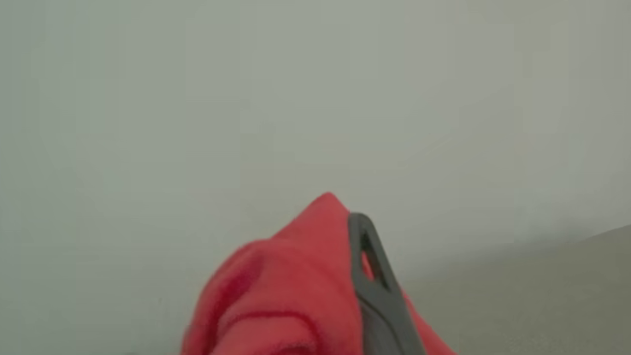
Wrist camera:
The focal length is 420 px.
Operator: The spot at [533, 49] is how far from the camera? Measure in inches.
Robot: 22.0 in.
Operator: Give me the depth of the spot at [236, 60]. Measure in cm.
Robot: 43.3 cm.
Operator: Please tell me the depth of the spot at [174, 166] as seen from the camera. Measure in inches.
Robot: 17.4 in.
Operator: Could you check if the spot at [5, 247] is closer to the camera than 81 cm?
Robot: Yes.
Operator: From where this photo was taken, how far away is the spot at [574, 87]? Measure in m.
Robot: 0.602 m.
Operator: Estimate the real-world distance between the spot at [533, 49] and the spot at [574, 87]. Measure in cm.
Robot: 10.9 cm.
